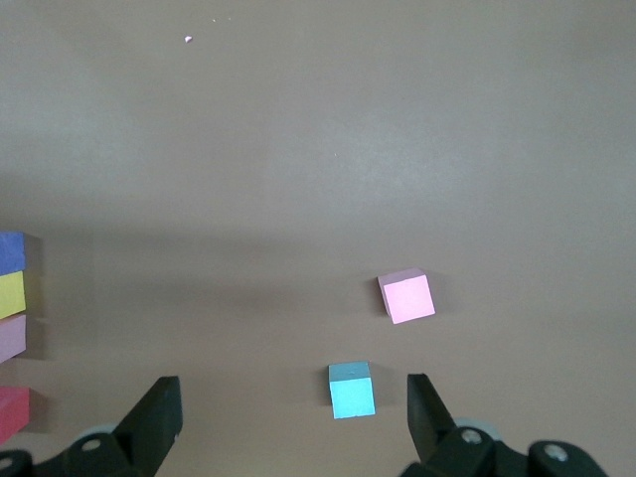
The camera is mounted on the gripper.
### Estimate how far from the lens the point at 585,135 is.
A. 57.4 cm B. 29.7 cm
A. 57.4 cm

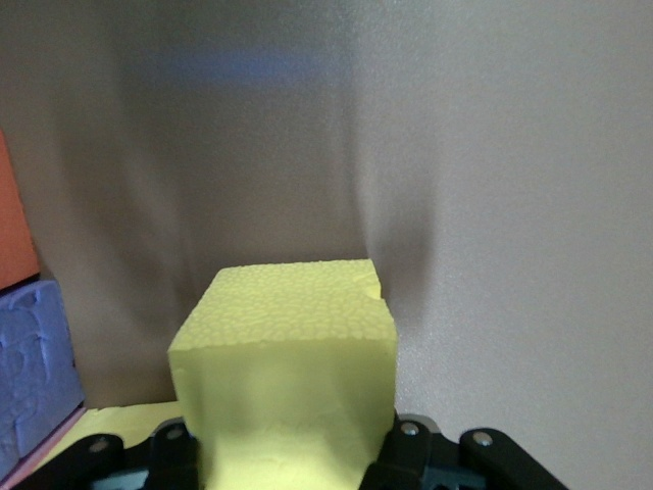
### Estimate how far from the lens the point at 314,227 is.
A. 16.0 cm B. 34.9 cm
A. 16.0 cm

